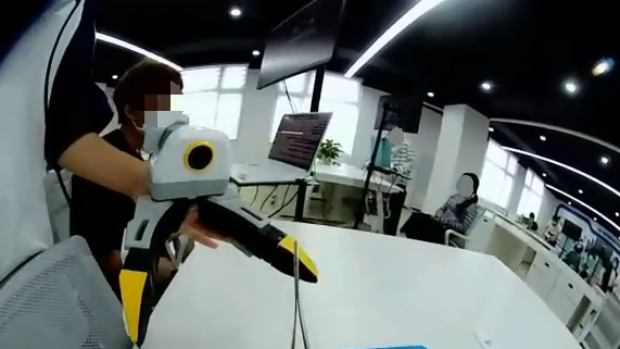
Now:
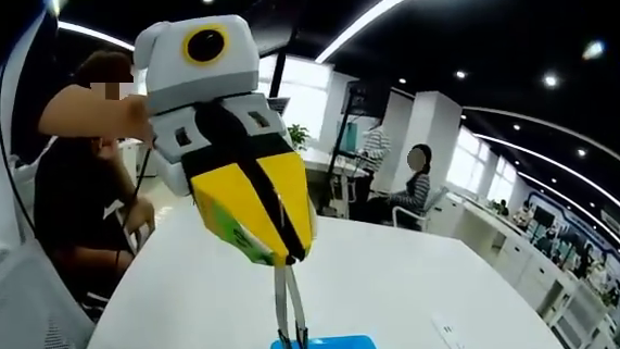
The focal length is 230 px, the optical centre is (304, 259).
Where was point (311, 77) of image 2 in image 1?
[343, 92]
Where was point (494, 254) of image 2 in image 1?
[525, 270]
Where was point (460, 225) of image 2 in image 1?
[492, 241]
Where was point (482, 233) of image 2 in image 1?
[513, 248]
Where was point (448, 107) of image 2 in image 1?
[476, 119]
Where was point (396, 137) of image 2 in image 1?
[427, 152]
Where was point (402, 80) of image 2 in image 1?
[430, 94]
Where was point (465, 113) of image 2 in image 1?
[492, 125]
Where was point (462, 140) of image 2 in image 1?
[490, 154]
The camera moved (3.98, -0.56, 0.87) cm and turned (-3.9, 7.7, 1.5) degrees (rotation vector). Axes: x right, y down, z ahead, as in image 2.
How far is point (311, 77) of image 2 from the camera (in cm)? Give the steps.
In image 1: (343, 92)
Lens distortion: too large to triangulate
Depth: about 326.8 cm
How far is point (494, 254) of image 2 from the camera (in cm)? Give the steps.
In image 1: (525, 270)
Lens distortion: too large to triangulate
Depth: about 286.4 cm
